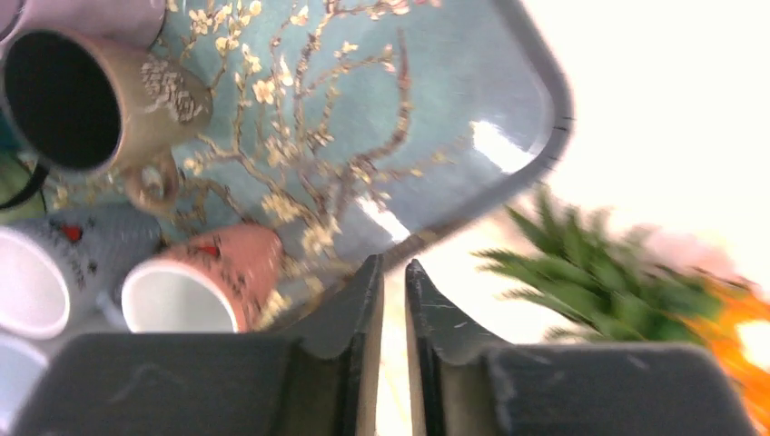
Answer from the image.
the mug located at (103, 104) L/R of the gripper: left
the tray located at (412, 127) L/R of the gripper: right
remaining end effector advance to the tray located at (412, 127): 11.8 centimeters
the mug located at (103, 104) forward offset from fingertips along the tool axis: 9.3 centimeters
